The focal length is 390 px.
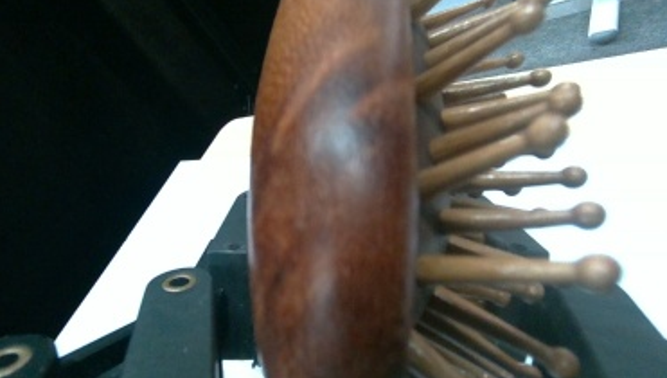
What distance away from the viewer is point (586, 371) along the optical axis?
5.7 cm

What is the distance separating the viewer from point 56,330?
3.406 ft

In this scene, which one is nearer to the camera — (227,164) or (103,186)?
(227,164)

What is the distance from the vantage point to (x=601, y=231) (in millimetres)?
210

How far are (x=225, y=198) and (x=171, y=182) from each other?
0.416ft

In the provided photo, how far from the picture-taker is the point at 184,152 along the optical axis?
1.32 m

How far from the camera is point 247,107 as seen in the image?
1530mm

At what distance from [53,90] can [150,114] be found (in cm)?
27.0

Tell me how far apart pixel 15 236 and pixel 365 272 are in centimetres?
121.1

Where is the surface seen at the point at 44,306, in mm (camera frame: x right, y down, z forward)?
(-776, 316, 1009)

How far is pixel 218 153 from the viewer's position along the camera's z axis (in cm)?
53.1

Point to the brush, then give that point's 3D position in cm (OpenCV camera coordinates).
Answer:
[337,206], at (0.0, 0.2, 4.9)

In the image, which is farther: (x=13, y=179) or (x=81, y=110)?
(x=81, y=110)

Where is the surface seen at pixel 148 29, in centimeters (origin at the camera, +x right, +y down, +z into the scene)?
(-58.0, -49.8, 121.0)

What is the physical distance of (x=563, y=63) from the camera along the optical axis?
1.26 meters

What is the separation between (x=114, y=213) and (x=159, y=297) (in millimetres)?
1241

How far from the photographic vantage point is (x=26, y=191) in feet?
3.15

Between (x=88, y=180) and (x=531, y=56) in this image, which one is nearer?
(x=88, y=180)
